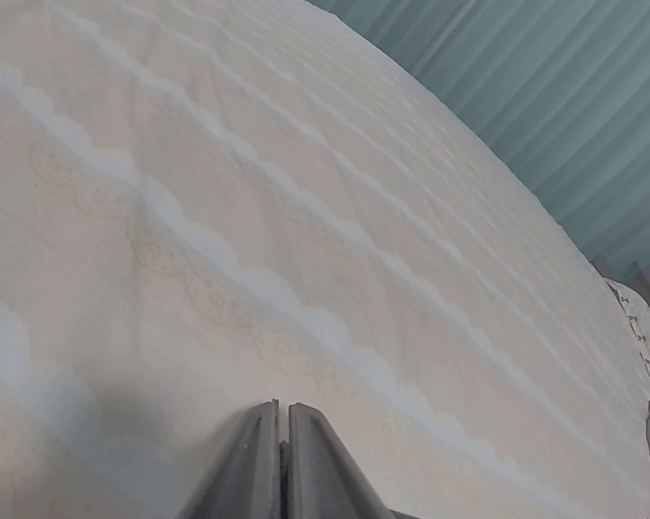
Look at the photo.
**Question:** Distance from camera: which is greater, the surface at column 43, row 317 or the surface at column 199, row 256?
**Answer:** The surface at column 199, row 256 is the farther one.

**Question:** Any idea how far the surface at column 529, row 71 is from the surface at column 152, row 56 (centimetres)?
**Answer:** Somewhere around 149.2 cm.

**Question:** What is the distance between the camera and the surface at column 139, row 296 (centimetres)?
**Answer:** I'd estimate 9.4 cm.

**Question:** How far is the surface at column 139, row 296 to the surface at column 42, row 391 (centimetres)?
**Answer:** Roughly 4.1 cm in a straight line.

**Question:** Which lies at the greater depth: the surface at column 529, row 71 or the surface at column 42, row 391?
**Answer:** It would be the surface at column 529, row 71.

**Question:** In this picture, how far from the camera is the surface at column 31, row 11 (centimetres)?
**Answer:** Close to 12.7 cm.

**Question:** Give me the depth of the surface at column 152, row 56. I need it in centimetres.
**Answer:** That's 17.9 cm.

